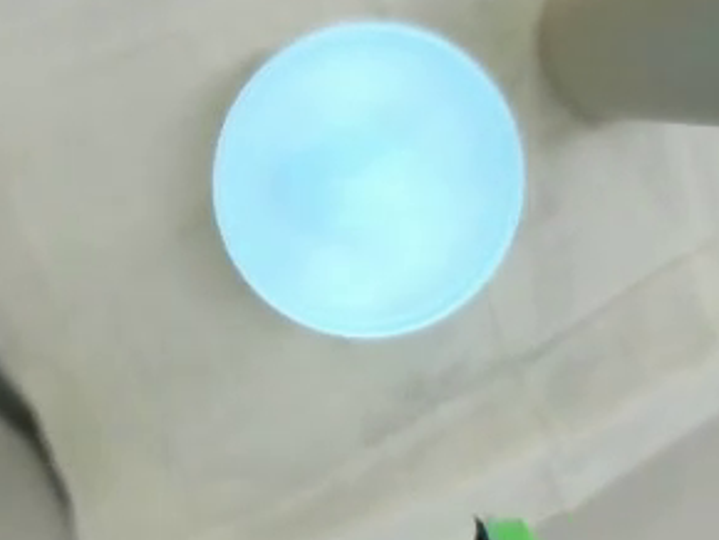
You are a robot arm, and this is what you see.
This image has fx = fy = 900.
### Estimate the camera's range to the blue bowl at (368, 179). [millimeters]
From where the picture was taken, the blue bowl at (368, 179) is about 330 mm away.

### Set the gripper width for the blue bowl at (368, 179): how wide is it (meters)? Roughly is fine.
Width-wise, the blue bowl at (368, 179) comes in at 0.12 m.

